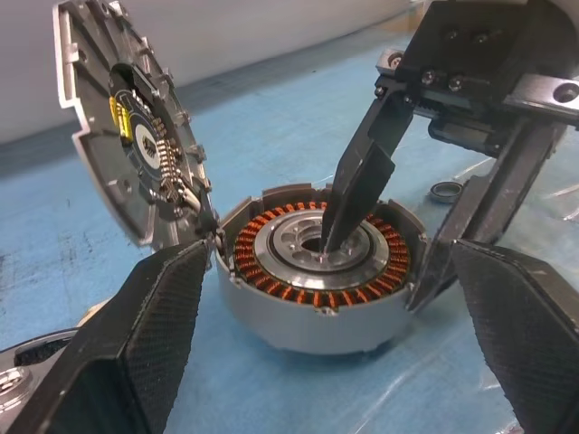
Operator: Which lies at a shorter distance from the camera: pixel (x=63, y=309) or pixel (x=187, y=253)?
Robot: pixel (x=187, y=253)
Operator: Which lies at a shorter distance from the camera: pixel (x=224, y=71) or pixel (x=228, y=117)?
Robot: pixel (x=228, y=117)
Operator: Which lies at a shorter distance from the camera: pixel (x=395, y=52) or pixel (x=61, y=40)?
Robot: pixel (x=61, y=40)
